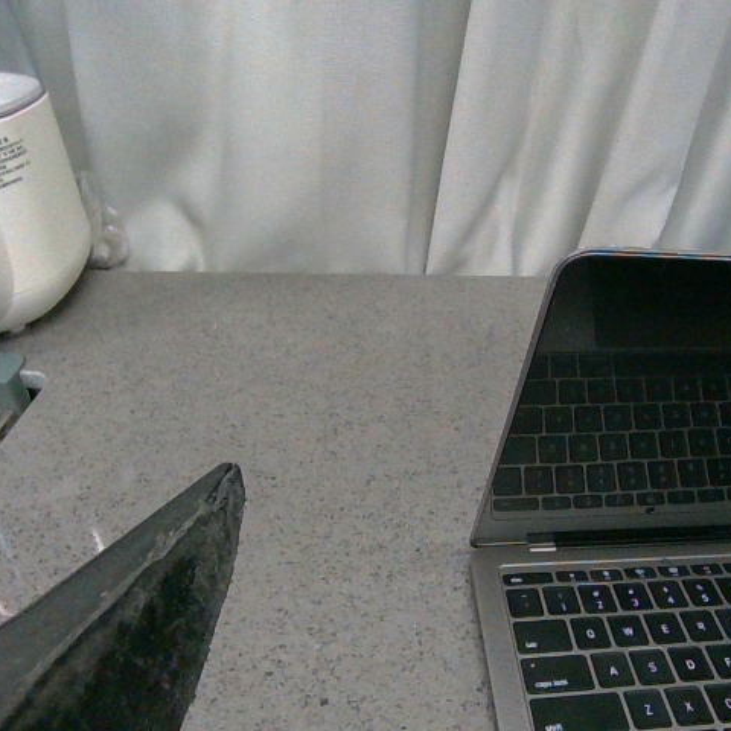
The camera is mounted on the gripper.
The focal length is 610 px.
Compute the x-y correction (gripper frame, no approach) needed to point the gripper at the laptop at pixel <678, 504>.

To center the laptop at pixel <678, 504> on the tool axis, the gripper moves 12 cm to the right and 16 cm down.

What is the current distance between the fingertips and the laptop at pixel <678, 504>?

Measured from the fingertips, the laptop at pixel <678, 504> is 26 cm away.

